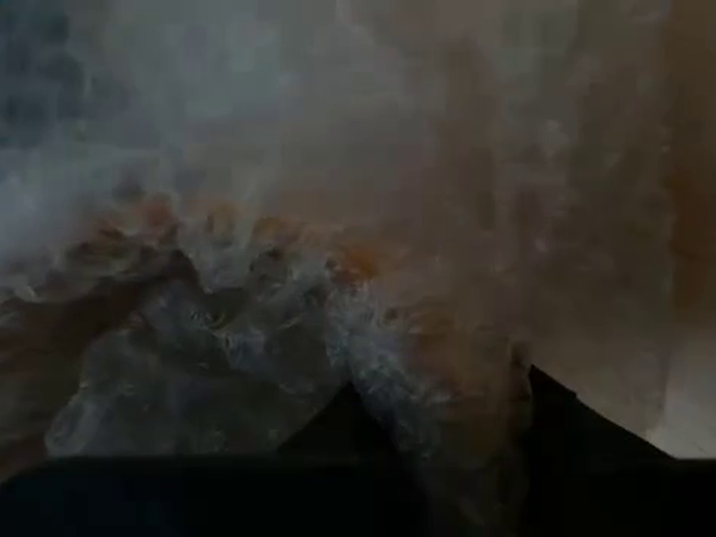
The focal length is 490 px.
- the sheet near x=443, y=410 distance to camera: 0.069 metres
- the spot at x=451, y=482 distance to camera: 0.068 metres
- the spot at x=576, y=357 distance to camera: 0.098 metres
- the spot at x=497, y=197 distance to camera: 0.097 metres
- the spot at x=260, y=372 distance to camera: 0.095 metres
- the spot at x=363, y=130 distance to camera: 0.100 metres
